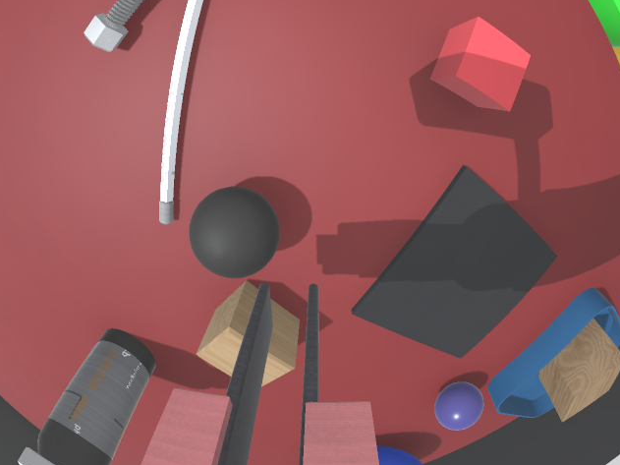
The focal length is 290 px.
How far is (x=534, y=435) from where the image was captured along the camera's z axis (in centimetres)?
29.0

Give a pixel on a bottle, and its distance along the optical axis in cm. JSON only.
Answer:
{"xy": [97, 404], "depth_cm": 13.1}

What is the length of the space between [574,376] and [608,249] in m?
0.10

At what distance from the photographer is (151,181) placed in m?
0.13

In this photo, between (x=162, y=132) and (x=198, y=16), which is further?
(x=162, y=132)

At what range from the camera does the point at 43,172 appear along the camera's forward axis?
0.13 meters

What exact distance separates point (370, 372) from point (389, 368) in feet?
0.05

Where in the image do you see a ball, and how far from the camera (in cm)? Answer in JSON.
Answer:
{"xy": [234, 232], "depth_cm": 10.3}

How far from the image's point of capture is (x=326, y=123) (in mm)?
119

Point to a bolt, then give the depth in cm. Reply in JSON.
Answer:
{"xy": [112, 25], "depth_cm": 8.5}

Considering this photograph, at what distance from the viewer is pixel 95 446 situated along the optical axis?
0.11m

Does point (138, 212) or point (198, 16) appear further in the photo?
point (138, 212)

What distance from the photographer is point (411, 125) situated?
11.7cm

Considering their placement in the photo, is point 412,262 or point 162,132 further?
point 412,262

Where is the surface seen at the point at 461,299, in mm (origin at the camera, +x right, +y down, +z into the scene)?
(91, 40, 154)

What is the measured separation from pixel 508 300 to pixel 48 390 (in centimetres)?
64.9

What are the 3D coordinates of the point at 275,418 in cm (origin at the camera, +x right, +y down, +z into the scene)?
(-3.2, 17.4, 23.0)

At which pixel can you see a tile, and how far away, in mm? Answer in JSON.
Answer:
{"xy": [458, 270], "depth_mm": 145}

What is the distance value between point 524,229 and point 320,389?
0.601 feet

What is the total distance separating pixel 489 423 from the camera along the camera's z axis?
0.25 metres

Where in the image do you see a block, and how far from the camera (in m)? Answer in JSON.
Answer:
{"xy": [233, 328], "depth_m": 0.124}

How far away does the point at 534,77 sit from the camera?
0.10 metres

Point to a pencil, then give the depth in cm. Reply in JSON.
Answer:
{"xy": [176, 107], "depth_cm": 11.1}
